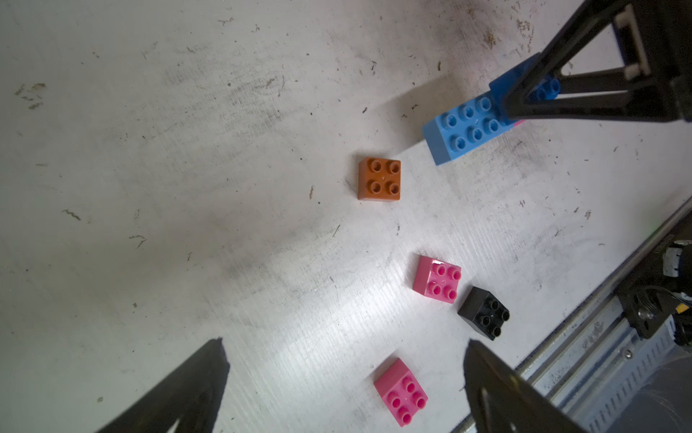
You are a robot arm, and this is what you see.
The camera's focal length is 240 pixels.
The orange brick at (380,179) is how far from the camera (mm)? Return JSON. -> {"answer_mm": 198}
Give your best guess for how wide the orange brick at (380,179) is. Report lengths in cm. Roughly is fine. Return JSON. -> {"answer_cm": 4}
